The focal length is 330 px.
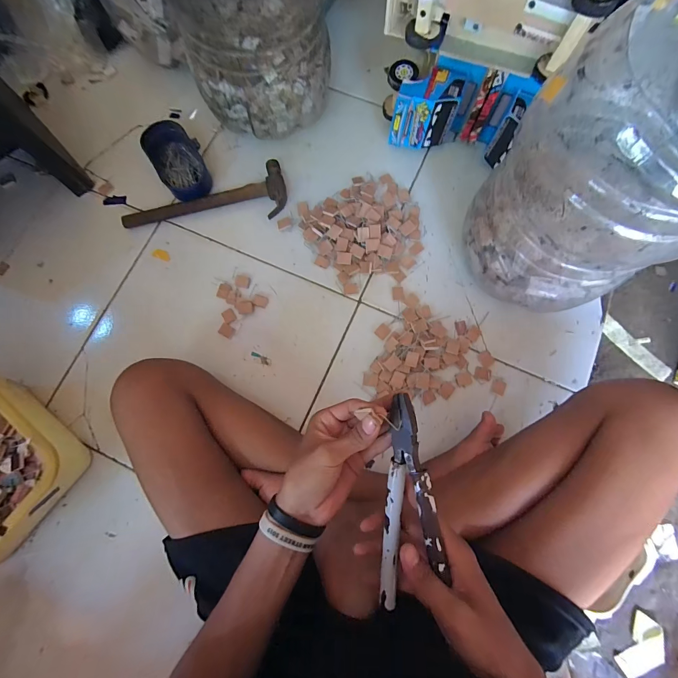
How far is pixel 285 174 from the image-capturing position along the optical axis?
2.049 ft

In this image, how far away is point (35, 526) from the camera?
1.651 ft

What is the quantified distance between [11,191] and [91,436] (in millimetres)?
495

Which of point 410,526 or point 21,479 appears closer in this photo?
point 410,526

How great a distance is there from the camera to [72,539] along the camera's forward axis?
514 millimetres

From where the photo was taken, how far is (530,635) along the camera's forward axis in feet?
1.211

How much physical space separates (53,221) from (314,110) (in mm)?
518

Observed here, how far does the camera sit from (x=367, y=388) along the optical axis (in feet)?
1.781

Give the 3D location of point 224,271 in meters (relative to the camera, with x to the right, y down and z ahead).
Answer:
(-0.201, -0.118, 0.588)

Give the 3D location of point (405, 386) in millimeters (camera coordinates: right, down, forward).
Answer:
(107, 76, 537)

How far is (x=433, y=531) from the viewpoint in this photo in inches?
11.80

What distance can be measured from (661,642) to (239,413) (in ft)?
2.505

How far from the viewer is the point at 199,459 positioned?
1.410 feet

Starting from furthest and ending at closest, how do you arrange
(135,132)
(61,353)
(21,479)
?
(135,132) > (61,353) > (21,479)

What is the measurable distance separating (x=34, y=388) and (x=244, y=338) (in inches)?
13.59

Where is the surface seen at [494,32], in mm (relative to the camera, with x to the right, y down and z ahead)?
(229, -451, 493)

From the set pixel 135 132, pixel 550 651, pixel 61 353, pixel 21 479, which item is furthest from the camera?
pixel 135 132

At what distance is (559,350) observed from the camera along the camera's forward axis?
0.556 metres

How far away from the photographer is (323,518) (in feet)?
1.045

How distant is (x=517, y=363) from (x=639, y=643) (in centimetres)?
48.7

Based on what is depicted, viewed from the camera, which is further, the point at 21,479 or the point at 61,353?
the point at 61,353

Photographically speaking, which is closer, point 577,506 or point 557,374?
point 577,506

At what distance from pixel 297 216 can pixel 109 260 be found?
0.339 meters
